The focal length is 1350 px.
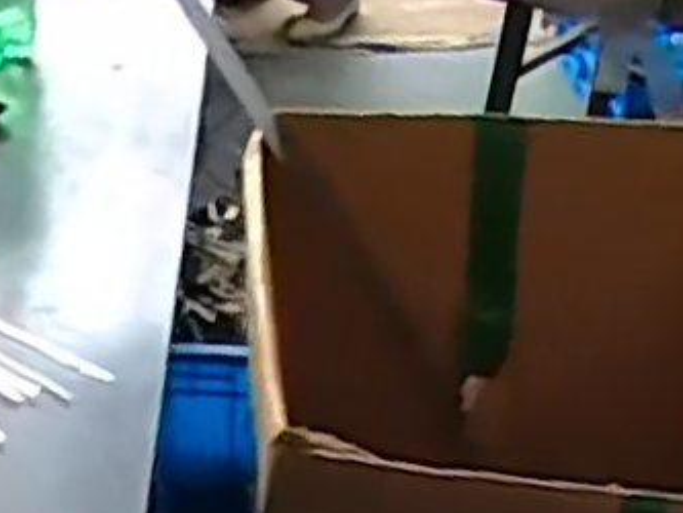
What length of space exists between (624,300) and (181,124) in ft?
1.634

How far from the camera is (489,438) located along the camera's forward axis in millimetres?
1400

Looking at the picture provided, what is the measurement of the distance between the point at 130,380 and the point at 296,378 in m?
0.417

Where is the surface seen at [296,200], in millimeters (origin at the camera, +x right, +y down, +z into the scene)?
(-43, -53, 1276)

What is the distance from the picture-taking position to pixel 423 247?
4.357 ft

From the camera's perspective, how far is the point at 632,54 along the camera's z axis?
2474 millimetres

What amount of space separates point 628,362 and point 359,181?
306 millimetres

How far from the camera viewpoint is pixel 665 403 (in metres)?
1.301

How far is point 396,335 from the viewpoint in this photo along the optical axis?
1389 mm

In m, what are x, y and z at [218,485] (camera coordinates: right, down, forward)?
(-0.142, 0.264, 1.545)

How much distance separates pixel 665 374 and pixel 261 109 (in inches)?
17.80

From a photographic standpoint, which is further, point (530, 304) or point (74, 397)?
point (530, 304)

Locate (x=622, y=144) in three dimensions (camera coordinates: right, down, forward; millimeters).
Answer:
(254, -101, 1259)

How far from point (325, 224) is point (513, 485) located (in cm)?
45.6

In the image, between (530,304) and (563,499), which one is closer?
(563,499)

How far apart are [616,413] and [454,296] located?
0.194m

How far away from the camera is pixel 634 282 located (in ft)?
4.254

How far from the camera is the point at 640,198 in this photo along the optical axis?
1276mm

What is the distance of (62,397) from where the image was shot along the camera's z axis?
0.977 metres

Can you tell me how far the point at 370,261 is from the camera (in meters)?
1.326
